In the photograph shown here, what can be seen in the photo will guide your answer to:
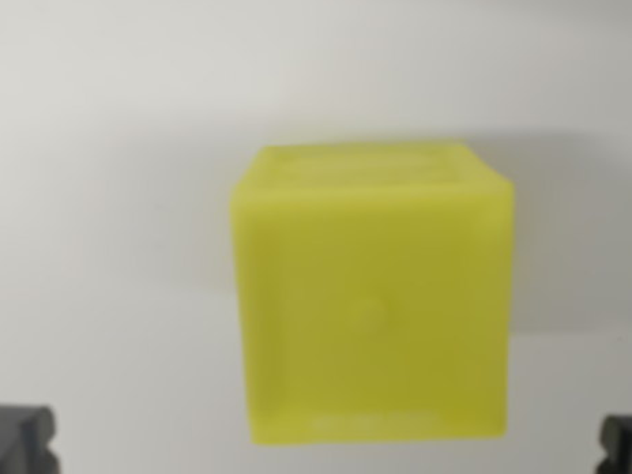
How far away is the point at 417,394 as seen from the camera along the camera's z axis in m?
0.144

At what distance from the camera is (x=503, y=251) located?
136 mm

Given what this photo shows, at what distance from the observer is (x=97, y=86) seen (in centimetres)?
17.8

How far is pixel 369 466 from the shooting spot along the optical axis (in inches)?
8.14

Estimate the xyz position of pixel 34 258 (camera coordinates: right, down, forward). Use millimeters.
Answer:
(-77, 6, 191)

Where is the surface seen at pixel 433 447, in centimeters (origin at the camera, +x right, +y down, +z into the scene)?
(3.5, 6.3, 20.4)

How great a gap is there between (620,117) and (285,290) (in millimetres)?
101

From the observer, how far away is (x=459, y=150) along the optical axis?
170 millimetres

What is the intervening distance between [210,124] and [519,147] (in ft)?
0.264

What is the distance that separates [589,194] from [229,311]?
0.102 m

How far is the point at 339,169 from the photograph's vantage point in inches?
6.12

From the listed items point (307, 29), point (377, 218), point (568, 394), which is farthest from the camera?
point (568, 394)

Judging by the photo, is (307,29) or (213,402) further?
(213,402)

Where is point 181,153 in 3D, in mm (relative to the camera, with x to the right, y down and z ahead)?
(-35, -22, 182)

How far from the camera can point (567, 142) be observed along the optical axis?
17.8 centimetres

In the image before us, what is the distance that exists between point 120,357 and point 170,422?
25 millimetres

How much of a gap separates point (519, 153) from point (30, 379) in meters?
0.151

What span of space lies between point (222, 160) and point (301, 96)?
0.027 meters

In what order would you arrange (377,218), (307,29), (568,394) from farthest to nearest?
(568,394) > (307,29) > (377,218)

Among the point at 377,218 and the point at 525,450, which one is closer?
the point at 377,218

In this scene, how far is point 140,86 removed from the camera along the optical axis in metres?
0.177

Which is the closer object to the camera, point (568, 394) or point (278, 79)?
point (278, 79)

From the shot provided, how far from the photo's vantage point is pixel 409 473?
207 millimetres
